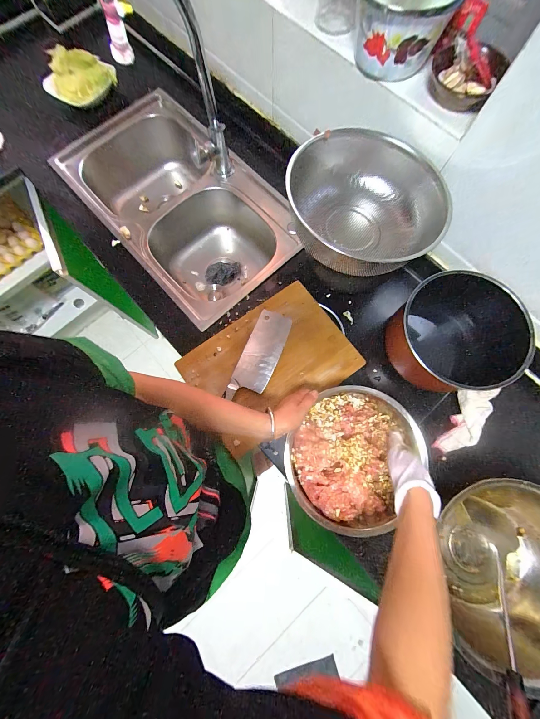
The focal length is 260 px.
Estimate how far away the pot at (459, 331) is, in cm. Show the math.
Edges: (384, 335), (535, 334)
Real size ≈ 33.1 cm
Size in pixels = sqrt((535 - 384)^2 + (335 - 334)^2) = 151 px
Distance = focal length * real size / size in pixels = 260 * 33.1 / 151 = 57.0 cm
